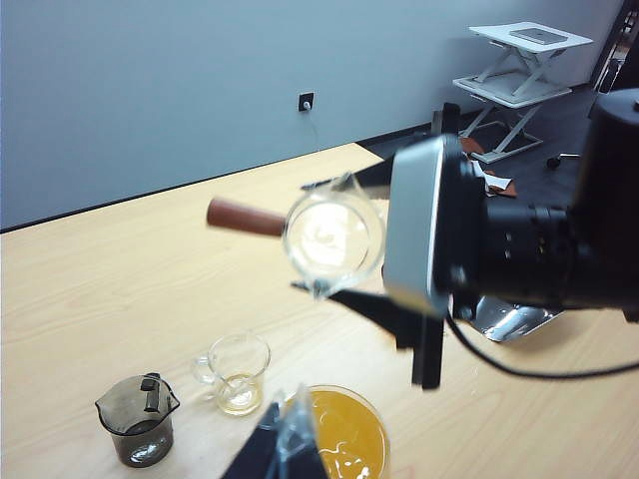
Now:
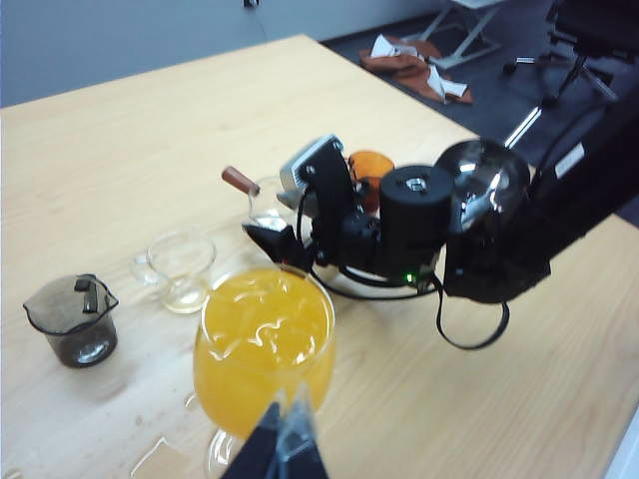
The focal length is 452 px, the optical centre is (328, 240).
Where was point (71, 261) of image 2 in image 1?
[137, 358]
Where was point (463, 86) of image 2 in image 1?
[507, 180]
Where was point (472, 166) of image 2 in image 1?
hidden
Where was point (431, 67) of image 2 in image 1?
[474, 162]
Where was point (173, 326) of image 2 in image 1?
[225, 428]
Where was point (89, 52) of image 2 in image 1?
[160, 151]
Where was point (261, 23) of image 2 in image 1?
[314, 126]
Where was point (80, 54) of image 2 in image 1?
[152, 153]
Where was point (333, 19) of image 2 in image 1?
[380, 120]
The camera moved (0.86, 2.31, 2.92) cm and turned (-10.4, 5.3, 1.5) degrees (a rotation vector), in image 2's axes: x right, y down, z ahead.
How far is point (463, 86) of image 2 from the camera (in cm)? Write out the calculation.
Same point in image 1: (507, 180)
Lens distortion: small
Without the rotation = (507, 180) rotated by (10.4, -5.3, -1.5) degrees = (464, 93)
Parallax in y = 93 - 86 = 7 px, too small to triangulate
Estimated depth: about 263.2 cm
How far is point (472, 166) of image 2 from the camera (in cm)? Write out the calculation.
Same point in image 1: hidden, so can't triangulate
Estimated depth: about 64.5 cm
